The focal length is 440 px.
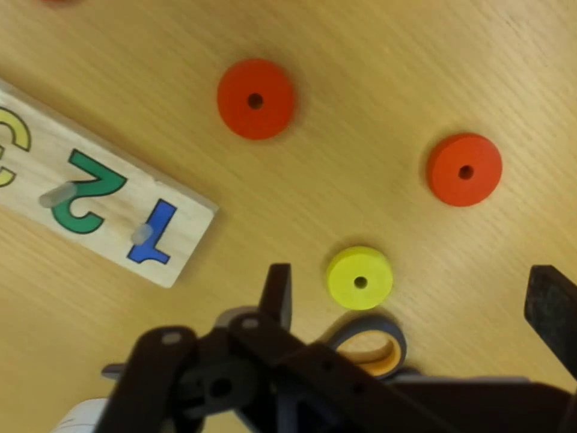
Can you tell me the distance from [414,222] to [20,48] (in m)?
0.211

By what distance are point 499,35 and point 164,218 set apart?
0.186m

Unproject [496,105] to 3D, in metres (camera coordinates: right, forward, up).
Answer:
(0.102, 0.209, 0.055)

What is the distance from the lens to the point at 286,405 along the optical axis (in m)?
0.095

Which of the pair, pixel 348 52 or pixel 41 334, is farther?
pixel 41 334

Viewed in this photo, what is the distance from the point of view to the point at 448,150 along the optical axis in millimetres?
210

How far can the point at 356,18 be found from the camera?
0.202m

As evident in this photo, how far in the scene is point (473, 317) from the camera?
0.252m

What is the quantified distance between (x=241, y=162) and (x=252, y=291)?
0.076 metres

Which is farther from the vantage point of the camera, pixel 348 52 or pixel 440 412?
pixel 348 52

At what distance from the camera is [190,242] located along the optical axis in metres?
0.236

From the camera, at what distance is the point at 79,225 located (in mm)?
237

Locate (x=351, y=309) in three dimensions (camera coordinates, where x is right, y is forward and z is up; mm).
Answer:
(37, 256, -55)

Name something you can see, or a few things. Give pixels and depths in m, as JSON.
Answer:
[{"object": "number board", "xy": [58, 165], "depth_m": 0.226}, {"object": "scissors", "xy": [399, 349], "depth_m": 0.250}]

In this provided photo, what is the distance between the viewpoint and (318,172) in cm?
22.9

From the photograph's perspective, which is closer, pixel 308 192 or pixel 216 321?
pixel 308 192

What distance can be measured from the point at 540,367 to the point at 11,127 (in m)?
0.319

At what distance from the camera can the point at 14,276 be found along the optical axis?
265 millimetres
